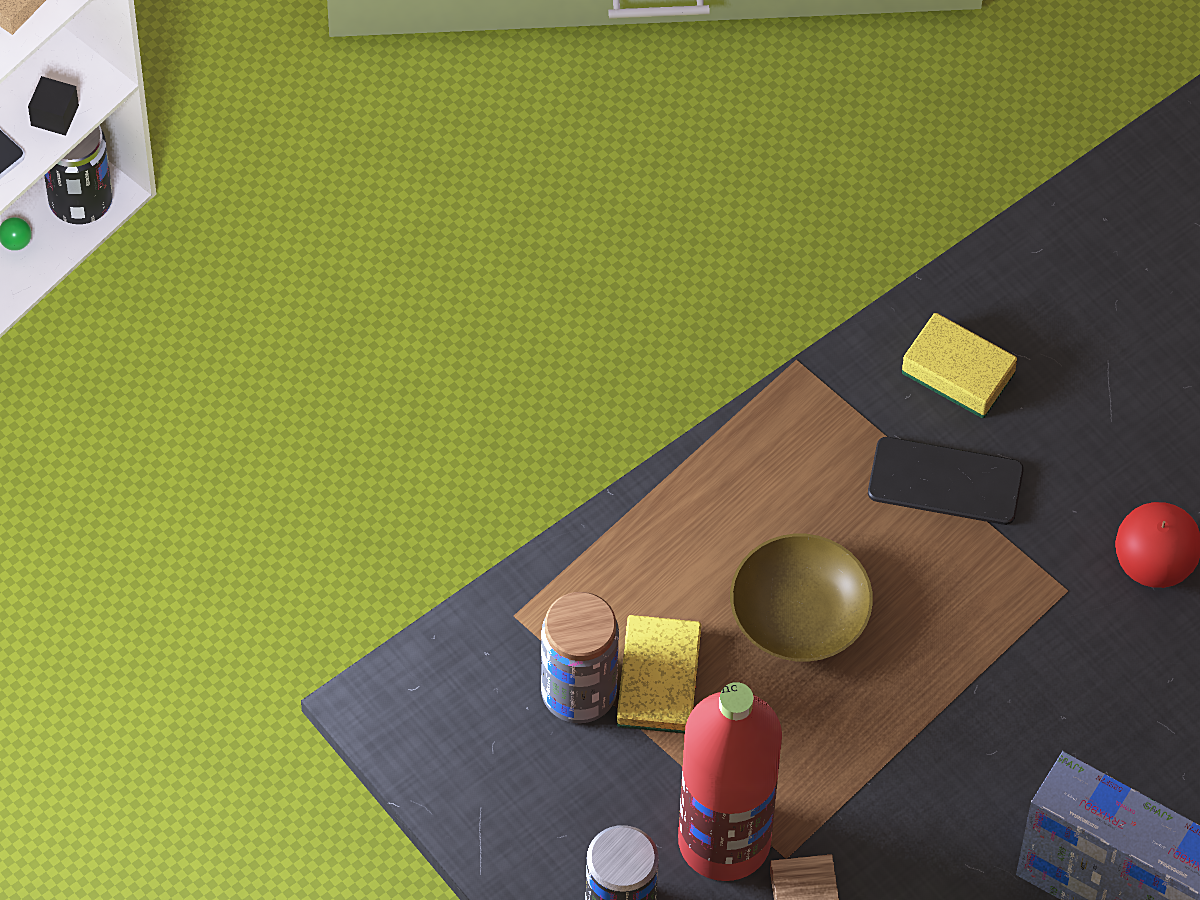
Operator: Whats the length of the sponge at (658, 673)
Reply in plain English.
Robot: Probably 0.4 ft.
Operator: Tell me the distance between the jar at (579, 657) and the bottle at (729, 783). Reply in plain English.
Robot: Approximately 0.7 ft.
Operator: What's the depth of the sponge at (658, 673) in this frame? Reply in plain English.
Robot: That's 16.8 ft.
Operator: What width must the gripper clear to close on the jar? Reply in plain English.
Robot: About 0.2 ft.
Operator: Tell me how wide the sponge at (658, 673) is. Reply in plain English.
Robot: Something like 0.2 ft.
